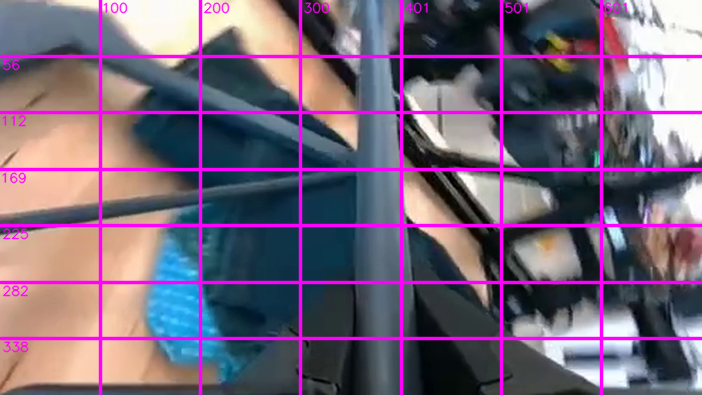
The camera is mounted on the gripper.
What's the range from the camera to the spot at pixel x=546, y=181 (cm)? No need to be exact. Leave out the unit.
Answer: 48
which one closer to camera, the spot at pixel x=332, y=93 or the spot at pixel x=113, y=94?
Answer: spot at pixel x=113, y=94
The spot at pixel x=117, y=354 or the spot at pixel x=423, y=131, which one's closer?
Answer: spot at pixel x=117, y=354
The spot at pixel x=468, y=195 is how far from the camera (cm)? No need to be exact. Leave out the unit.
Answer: 79
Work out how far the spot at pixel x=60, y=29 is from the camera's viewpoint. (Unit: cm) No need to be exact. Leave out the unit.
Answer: 27
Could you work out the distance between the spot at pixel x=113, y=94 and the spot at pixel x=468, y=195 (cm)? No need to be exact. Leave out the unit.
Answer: 60
